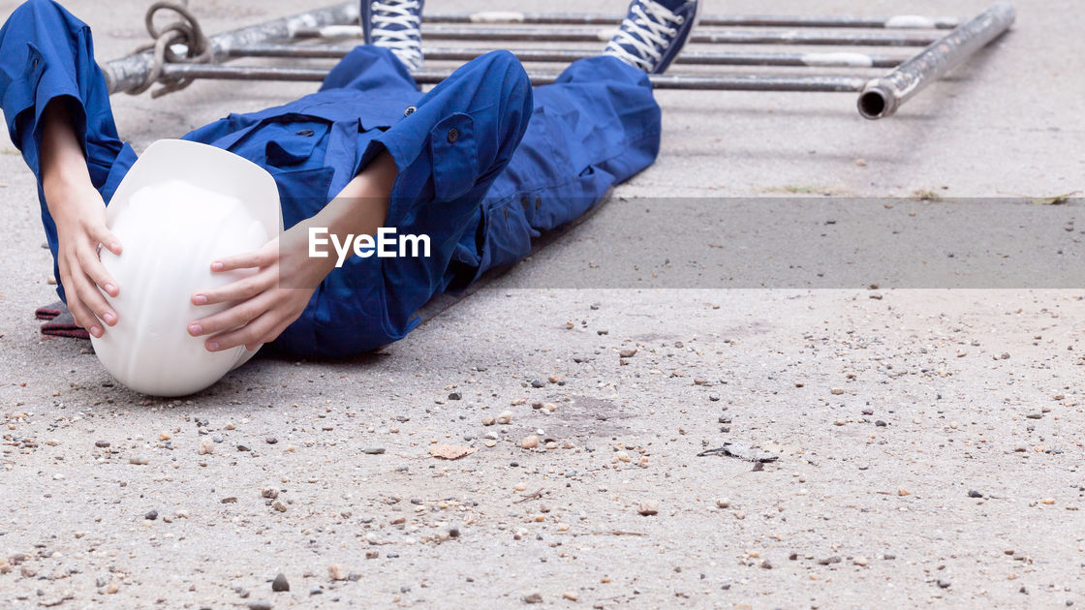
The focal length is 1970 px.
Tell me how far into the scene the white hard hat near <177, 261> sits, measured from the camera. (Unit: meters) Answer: Looks like 2.227 m.
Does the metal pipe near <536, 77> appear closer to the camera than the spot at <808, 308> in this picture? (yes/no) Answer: no
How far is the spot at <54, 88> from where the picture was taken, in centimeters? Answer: The depth is 233.1 cm.
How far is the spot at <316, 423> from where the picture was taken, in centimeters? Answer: It's about 226.9 cm away.
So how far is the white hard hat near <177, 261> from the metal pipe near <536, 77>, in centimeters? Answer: 101.9 cm
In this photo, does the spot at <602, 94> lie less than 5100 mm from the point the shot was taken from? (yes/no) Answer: yes
